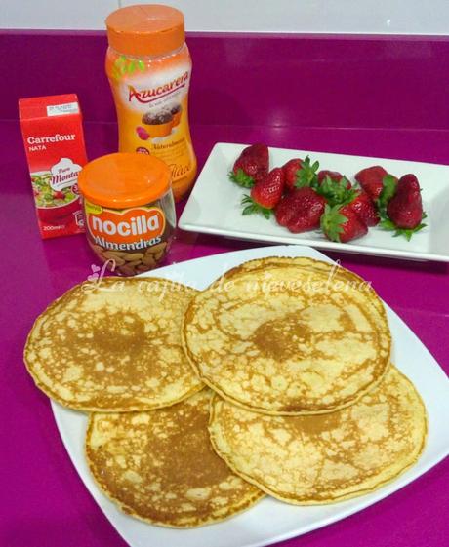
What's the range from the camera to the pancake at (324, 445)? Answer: 23.6 in.
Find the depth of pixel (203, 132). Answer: 35.3 in.
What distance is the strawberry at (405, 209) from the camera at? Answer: 29.4 in.
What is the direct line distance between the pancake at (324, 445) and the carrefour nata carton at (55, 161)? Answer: 12.0 in.
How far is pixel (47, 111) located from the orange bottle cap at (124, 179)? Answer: 3.1 in.
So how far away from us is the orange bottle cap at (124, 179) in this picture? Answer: 27.6 in.
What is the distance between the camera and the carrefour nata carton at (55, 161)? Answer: 28.5 in.
